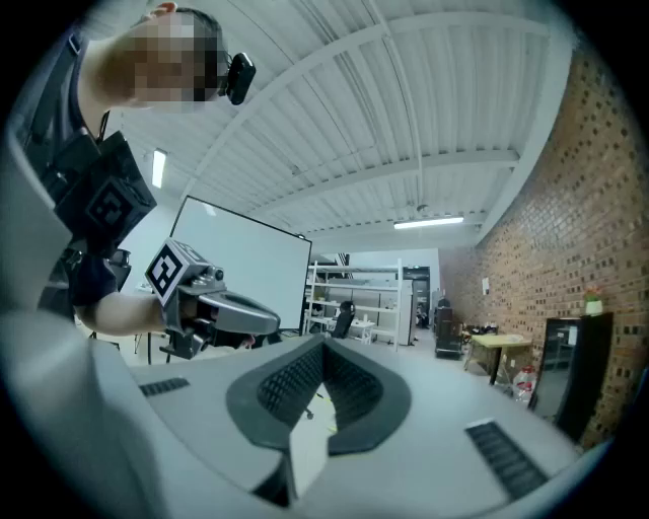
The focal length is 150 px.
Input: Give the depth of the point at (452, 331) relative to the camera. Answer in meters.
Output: 3.504 m.
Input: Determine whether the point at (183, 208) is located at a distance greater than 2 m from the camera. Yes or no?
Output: No.
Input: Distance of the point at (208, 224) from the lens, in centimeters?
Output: 97.3 cm.
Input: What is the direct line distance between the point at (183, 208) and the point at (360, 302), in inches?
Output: 182.1 in.
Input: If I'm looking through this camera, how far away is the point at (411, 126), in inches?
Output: 47.2 in.
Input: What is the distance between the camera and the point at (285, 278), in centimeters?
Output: 135.6 cm.
